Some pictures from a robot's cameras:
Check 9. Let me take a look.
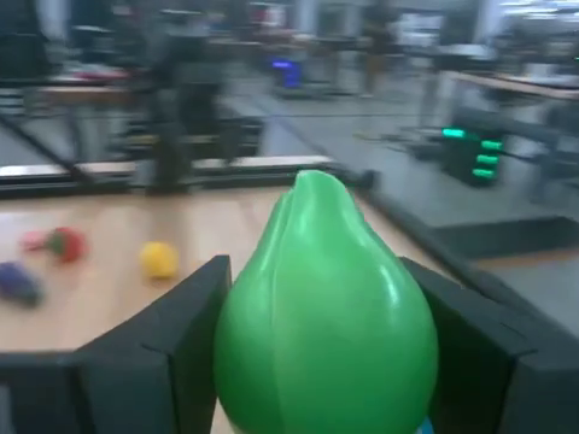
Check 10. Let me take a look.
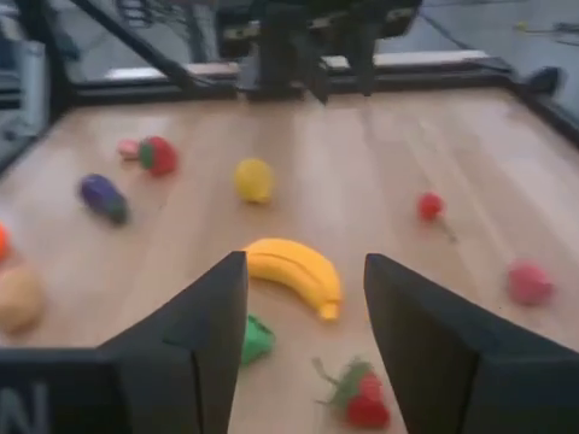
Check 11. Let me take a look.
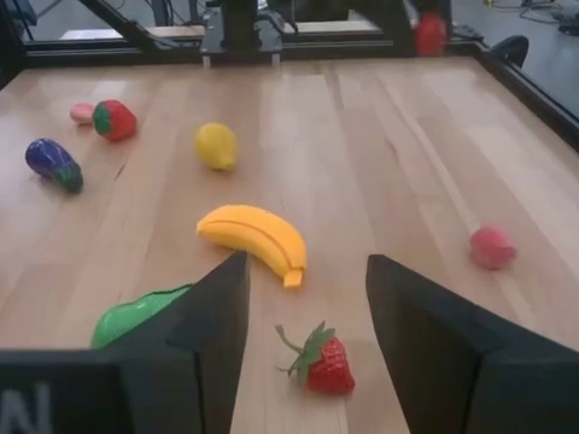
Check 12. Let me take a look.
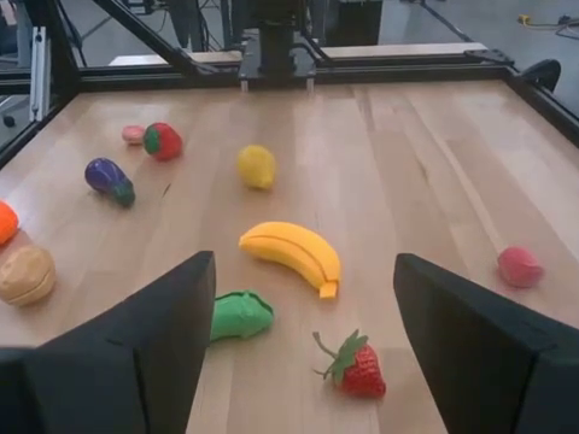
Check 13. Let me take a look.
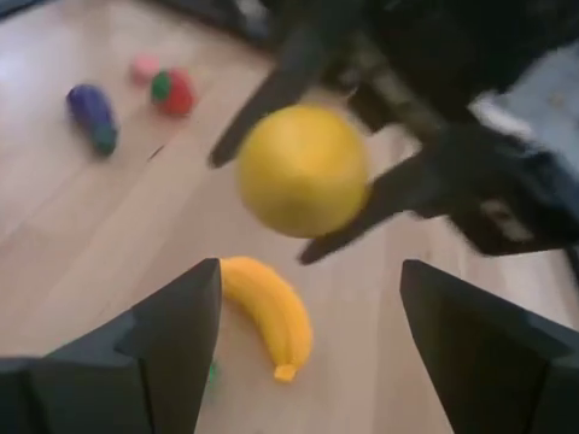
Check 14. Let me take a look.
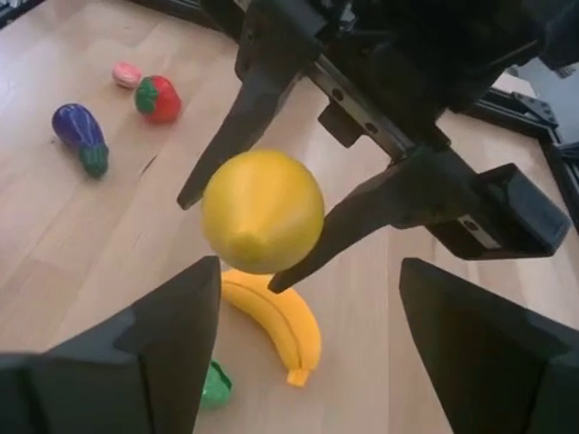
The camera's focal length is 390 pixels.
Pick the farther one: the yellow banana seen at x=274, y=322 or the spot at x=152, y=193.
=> the spot at x=152, y=193
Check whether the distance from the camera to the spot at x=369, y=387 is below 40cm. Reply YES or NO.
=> YES
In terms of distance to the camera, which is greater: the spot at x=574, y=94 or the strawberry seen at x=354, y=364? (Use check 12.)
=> the spot at x=574, y=94
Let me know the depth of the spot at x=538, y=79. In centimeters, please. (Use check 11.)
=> 260.9cm
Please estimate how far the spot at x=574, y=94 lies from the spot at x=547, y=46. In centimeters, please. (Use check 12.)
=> 94.1cm
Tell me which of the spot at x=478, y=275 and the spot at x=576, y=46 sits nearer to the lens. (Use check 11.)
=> the spot at x=478, y=275
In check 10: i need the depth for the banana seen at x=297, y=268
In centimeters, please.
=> 30.7cm
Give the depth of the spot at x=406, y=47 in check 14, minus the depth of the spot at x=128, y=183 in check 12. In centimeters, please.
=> -26.4cm
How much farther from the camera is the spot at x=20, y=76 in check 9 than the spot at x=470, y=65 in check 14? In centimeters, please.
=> 169.6cm
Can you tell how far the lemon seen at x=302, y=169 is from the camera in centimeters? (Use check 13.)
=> 11.4cm
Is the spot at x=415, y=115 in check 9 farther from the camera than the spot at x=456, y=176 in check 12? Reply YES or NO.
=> YES
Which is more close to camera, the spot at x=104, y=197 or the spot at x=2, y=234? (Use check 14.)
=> the spot at x=2, y=234
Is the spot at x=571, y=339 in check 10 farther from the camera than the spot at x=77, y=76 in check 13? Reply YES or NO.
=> NO
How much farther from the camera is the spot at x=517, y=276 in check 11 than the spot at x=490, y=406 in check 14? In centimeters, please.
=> 23.3cm
